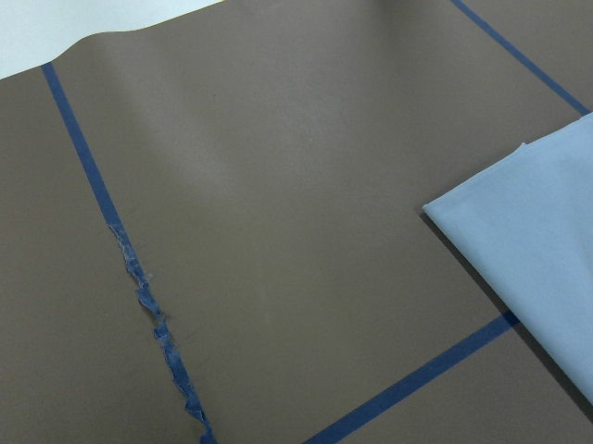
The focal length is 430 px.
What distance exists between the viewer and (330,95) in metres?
0.39

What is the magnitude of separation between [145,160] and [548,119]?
1.139 ft

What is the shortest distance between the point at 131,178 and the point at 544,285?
0.32 meters

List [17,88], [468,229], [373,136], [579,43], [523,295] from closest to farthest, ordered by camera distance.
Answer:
[523,295] < [468,229] < [373,136] < [17,88] < [579,43]

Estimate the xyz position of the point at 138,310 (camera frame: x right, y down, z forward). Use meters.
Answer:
(-0.109, 0.059, 0.297)

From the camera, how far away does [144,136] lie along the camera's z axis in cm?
36.6

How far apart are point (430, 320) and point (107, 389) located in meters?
0.22

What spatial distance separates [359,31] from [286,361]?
0.33 metres

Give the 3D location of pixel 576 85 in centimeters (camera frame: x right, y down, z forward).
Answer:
(25.9, -12.9, 39.6)

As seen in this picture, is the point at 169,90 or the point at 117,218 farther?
the point at 169,90

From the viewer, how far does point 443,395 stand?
0.891 ft

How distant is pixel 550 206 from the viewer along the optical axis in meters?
0.33

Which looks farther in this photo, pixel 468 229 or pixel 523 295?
pixel 468 229

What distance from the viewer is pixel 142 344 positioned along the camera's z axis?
0.937 feet

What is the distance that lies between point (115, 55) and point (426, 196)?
0.32 metres

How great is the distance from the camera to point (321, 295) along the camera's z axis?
302 millimetres

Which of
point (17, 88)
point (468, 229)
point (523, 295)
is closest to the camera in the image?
point (523, 295)

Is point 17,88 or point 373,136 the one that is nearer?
point 373,136

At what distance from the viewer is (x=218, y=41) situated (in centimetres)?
42.1

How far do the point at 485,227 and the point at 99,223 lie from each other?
29.1cm

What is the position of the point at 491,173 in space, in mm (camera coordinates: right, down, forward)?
(156, -41, 346)

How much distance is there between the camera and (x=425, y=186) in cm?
34.4

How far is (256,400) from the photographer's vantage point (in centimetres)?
27.0
